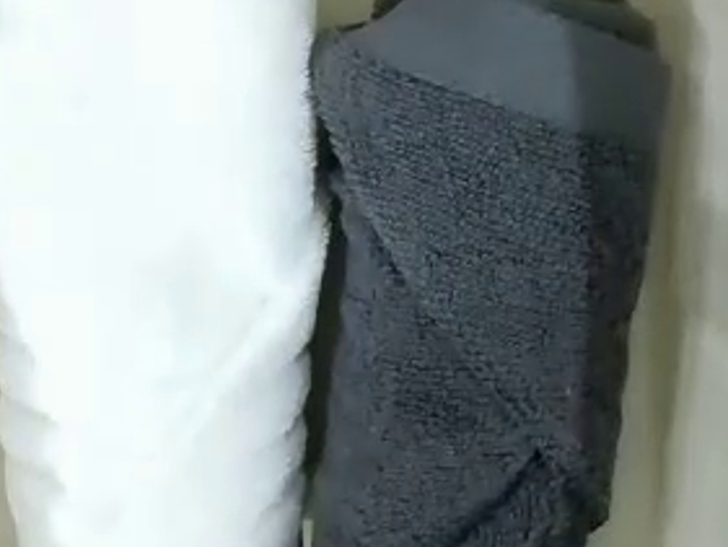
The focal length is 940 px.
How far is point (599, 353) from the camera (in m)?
0.205
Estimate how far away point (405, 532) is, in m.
0.222
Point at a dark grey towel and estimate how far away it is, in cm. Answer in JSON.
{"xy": [488, 117], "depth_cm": 19.1}
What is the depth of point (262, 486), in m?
0.237
